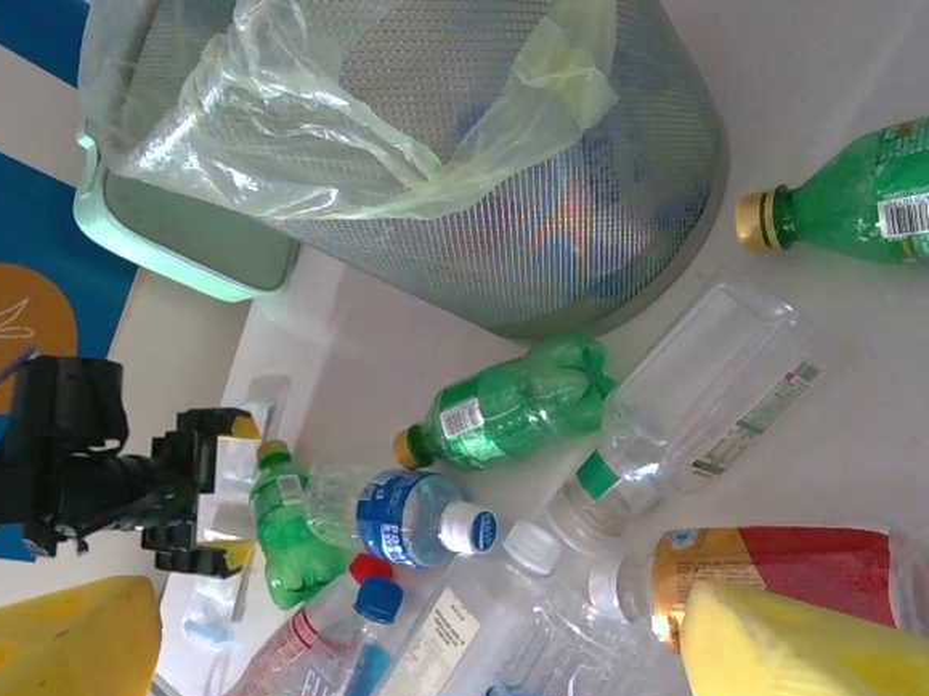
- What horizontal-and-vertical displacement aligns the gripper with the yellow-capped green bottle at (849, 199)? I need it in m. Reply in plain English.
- To aim the arm at the yellow-capped green bottle at (849, 199), jog it 0.189 m to the right and 0.022 m up.
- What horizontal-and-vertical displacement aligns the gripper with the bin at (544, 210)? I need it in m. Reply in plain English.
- To aim the arm at the bin at (544, 210), jog it 0.061 m to the right and 0.010 m up.
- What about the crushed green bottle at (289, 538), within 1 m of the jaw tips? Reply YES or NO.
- YES.
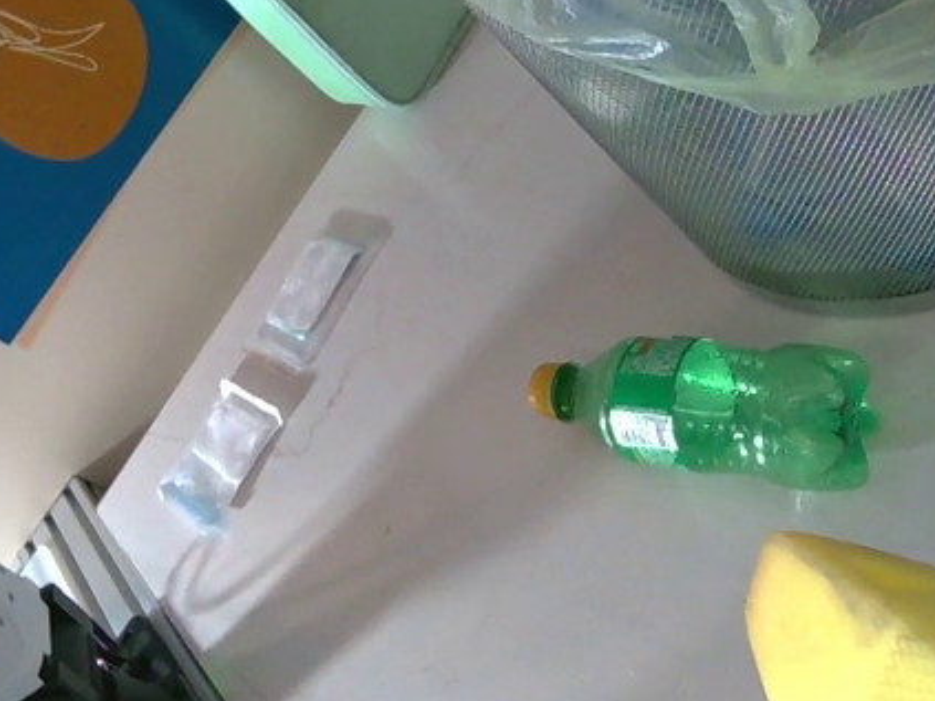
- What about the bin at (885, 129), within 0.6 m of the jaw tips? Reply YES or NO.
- YES.
